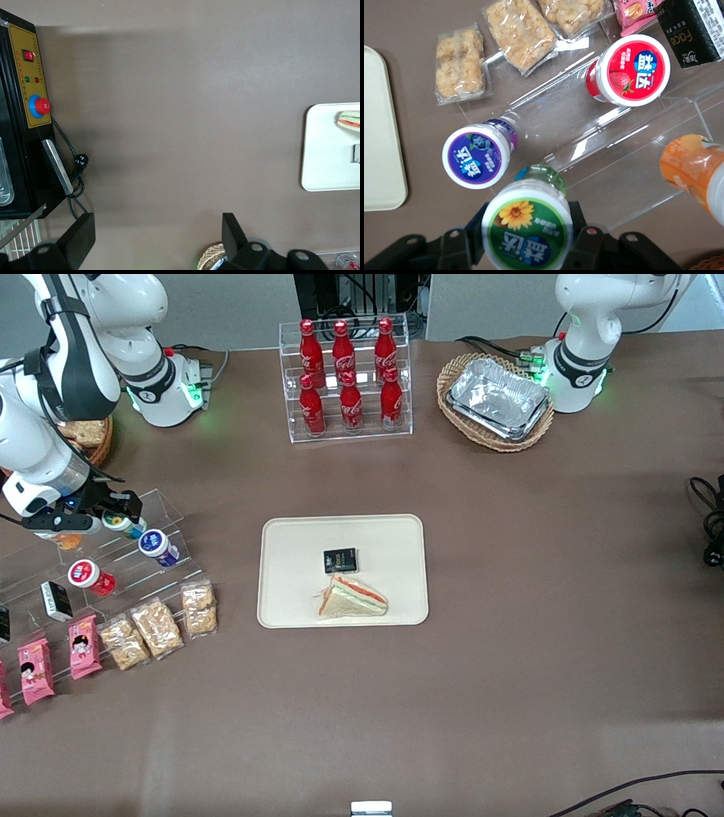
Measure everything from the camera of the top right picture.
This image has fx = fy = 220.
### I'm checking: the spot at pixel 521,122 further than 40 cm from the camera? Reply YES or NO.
NO

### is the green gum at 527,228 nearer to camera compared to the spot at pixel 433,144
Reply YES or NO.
YES

